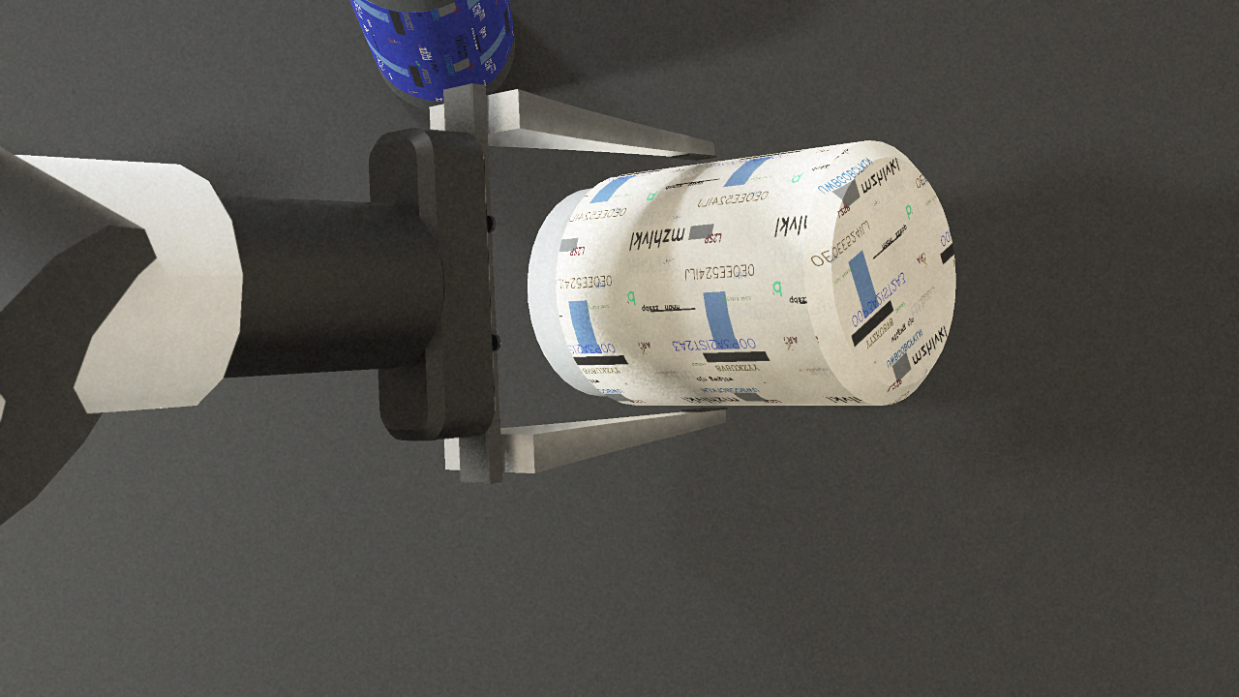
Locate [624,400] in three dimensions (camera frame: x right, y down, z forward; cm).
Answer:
(0.2, 1.9, 55.2)

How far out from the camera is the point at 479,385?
0.425 meters

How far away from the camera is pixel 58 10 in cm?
67.7

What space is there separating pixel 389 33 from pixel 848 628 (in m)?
0.306

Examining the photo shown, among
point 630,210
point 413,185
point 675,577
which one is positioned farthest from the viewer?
point 675,577

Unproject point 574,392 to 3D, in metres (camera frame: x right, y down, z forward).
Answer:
(-0.019, 0.019, 0.650)

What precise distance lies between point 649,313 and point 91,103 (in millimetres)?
310

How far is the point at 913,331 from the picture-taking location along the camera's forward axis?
496mm

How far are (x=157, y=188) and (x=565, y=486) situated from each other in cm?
32.3

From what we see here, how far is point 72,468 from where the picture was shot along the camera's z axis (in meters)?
0.642

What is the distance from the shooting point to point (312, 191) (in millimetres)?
664

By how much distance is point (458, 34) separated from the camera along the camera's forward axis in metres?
0.589

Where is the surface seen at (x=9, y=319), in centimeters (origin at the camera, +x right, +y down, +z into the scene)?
(-11.5, -0.5, 28.5)

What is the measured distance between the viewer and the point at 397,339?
15.71 inches

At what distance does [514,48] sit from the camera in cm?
67.4

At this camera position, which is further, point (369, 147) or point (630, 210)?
point (369, 147)

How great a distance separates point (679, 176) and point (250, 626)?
271mm

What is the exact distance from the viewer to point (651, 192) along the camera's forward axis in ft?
1.709

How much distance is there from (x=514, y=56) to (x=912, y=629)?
0.303 m

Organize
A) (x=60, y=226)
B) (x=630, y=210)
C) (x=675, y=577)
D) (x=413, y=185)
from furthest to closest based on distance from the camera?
(x=675, y=577)
(x=630, y=210)
(x=413, y=185)
(x=60, y=226)

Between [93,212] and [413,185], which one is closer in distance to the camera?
[93,212]

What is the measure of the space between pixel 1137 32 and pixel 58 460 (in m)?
0.521

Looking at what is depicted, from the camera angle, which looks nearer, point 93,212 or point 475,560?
point 93,212
